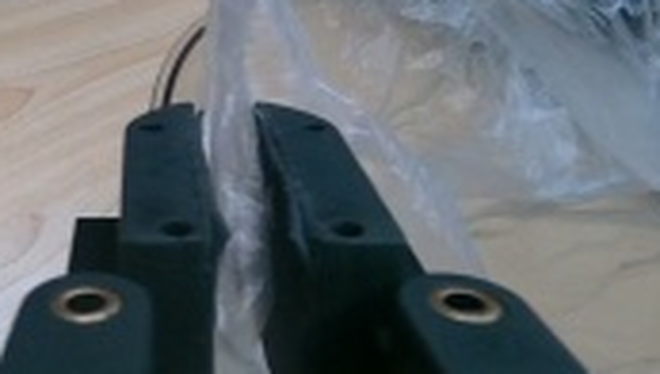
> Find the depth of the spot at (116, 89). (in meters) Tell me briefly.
Relative to the camera, the spot at (116, 89) sits at a depth of 0.394 m.
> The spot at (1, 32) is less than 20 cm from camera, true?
no
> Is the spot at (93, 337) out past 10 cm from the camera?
no
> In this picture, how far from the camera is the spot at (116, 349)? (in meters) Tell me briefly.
The spot at (116, 349) lies at roughly 0.064 m from the camera.
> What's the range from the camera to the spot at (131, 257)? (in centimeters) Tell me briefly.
Relative to the camera, the spot at (131, 257) sits at a depth of 7.8 cm.
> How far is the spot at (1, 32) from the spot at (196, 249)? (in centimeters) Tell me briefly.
The distance separating the spot at (1, 32) and the spot at (196, 249) is roughly 34.7 cm.
